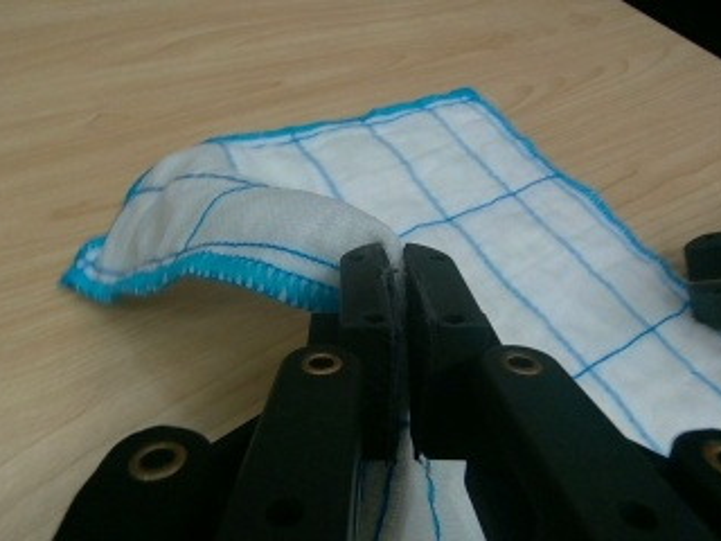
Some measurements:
I wonder if the spot at (661,510) is further away from the camera than the spot at (467,413).

no

distance from camera to the cloth @ (242,226)? Use a full sentence.

Along the camera's viewing axis, the cloth @ (242,226) is 13.5 cm out.

Could you check which is nearer to the camera, the spot at (485,456) or the spot at (19,145)? Use a full sentence.

The spot at (485,456) and the spot at (19,145) differ in depth, and the closer of them is the spot at (485,456).

At what distance from the camera does the spot at (541,213) appear? Use a full sentence.

The spot at (541,213) appears at a camera distance of 26.3 cm.

What's the as-the-crow-flies distance from the cloth @ (242,226) to the spot at (7,267)? Use a full sentence.

A string stretched from the cloth @ (242,226) to the spot at (7,267) would measure 11.8 cm.

